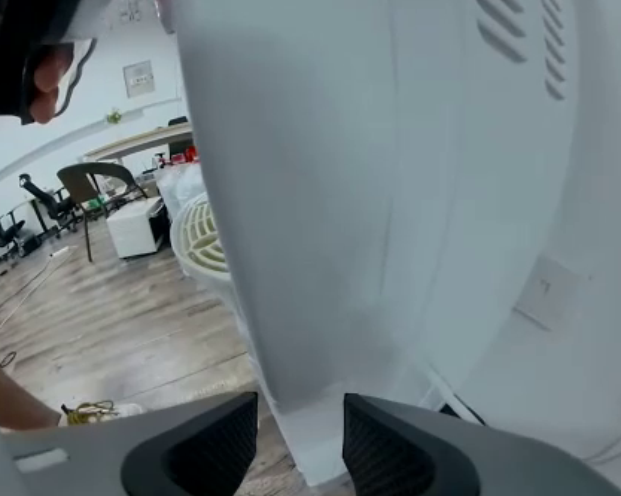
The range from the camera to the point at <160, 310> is 28.5 inches.
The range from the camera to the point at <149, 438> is 1.6 inches.
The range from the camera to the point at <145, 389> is 17.0 inches.
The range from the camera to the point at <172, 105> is 110.2 inches.
